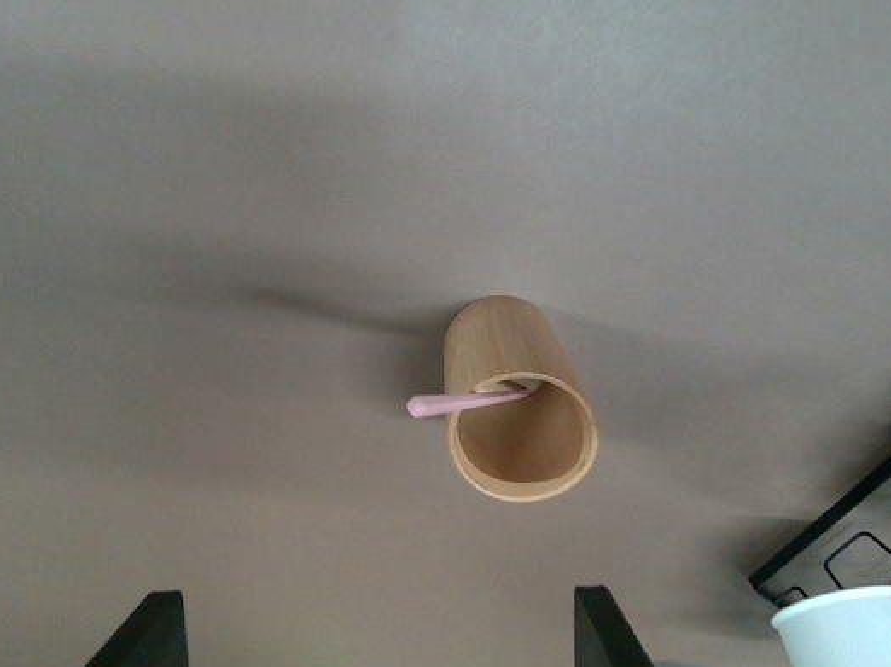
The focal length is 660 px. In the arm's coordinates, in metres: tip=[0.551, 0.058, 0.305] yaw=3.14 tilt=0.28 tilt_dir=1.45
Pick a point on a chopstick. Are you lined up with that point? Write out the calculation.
Chopstick: at (465, 400)
Where the gripper would land: (418, 273)
Error right in the picture: about 0.027 m
Error up in the picture: about -0.035 m
Picture right, in the arm's axes = (cos(yaw), sin(yaw)) = (cos(3.14), sin(3.14)) = (-1.000, 0.002)
Picture up, in the arm's axes = (-sin(yaw), cos(yaw)) = (-0.002, -1.000)
Move = error right * picture right + error up * picture up = 0.027 * (-1.000, 0.002) + (-0.035) * (-0.002, -1.000) = (-0.027, 0.035) m
New position = tip + move = (0.551, 0.058) + (-0.027, 0.035) = (0.524, 0.093) m
Distance to move = sqrt((-0.027)^2 + 0.035^2) = 0.044 m
Lined up (within 0.02 m)? 0.044 >= 0.02, so no
